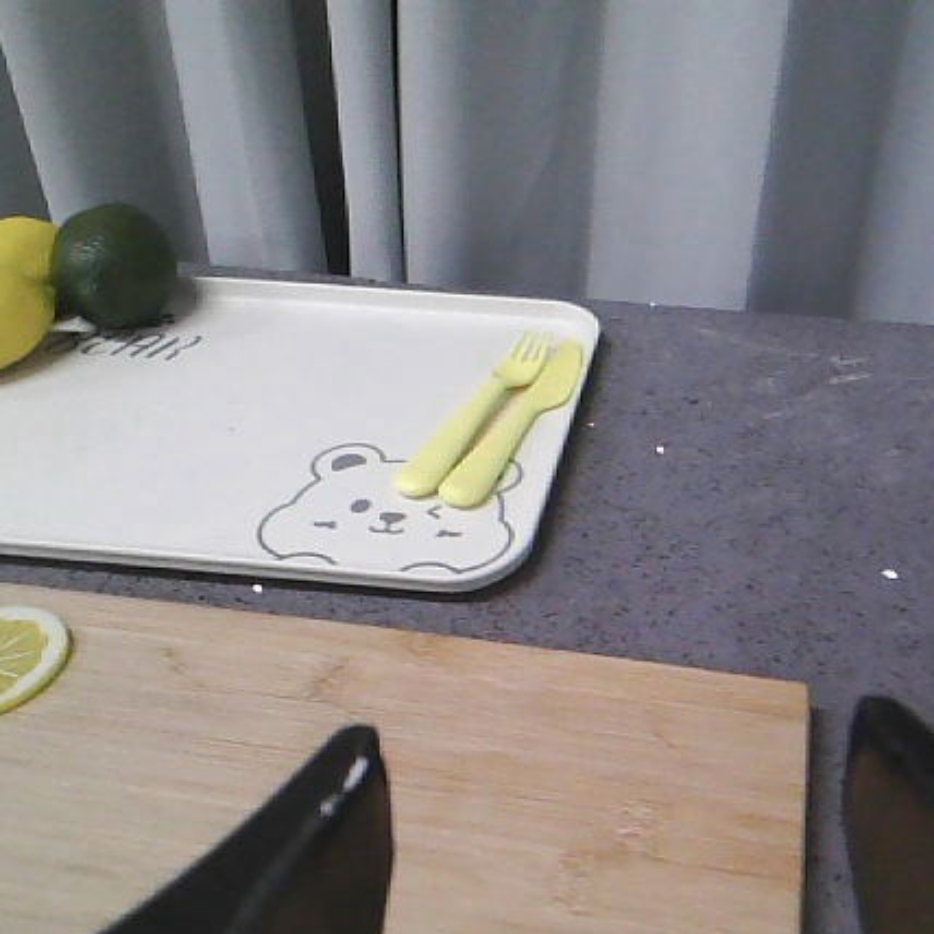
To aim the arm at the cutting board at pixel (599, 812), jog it 0.01 meters to the left and 0.14 meters down.
